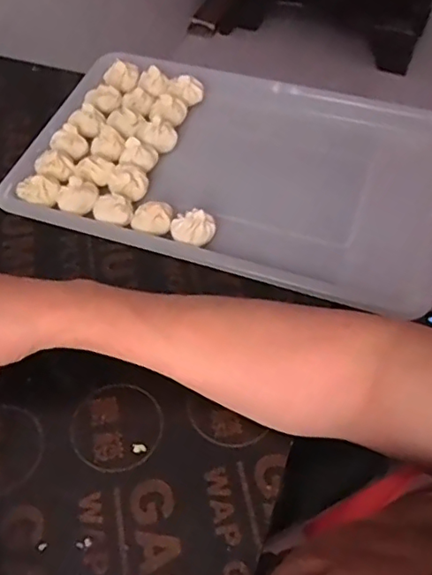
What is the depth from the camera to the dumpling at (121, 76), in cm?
58.4
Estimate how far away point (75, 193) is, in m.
0.48
